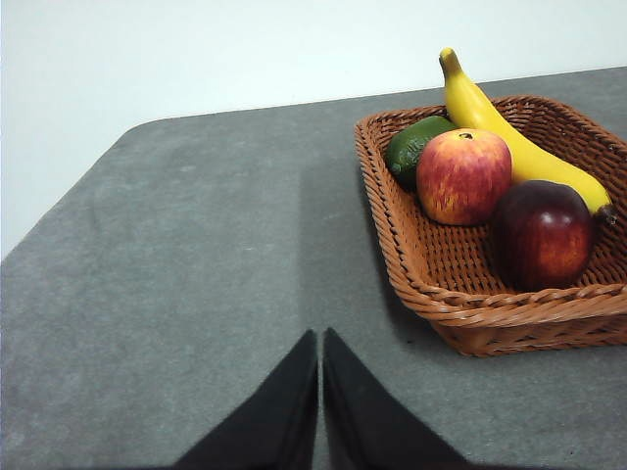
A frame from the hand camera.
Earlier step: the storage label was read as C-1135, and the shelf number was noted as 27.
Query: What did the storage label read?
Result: C-1135
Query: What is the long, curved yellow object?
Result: It is a banana.
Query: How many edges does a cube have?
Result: A cube has twelve edges.
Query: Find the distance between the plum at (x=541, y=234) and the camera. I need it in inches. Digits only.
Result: 10.0
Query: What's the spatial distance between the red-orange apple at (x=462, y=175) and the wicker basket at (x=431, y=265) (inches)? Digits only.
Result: 2.7
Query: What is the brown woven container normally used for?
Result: It is normally used for holding or carrying things.
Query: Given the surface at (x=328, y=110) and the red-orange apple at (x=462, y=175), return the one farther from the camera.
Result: surface at (x=328, y=110)
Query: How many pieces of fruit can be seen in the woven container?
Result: There are four pieces of fruit.
